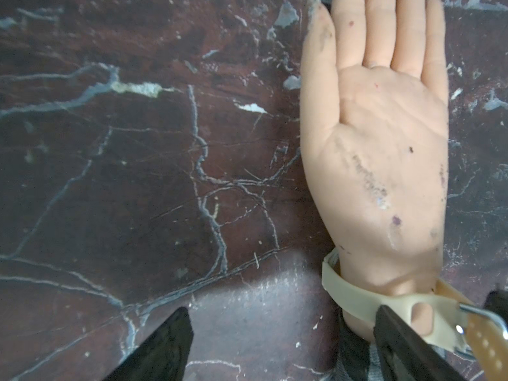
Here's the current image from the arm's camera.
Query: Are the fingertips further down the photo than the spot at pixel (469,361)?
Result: No
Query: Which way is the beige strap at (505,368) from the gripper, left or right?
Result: Right
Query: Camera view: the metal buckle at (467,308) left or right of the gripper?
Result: Right
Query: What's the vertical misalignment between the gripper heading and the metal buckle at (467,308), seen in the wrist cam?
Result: Up 0.9 cm
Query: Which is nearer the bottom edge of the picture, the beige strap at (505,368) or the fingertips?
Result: The beige strap at (505,368)
